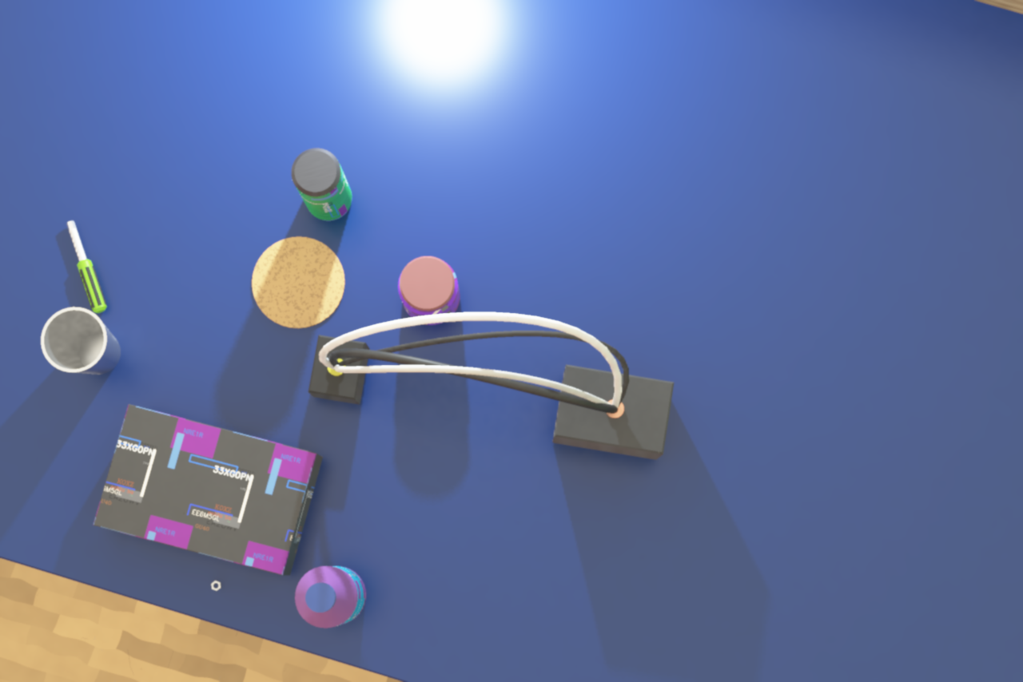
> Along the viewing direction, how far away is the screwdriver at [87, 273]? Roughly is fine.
1.9 meters
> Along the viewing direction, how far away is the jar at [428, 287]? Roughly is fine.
1.8 meters
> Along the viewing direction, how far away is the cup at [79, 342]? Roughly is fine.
1.9 meters
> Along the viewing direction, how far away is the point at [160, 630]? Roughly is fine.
2.5 meters
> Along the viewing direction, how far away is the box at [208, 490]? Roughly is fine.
1.8 meters
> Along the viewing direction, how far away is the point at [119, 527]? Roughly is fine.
1.8 meters
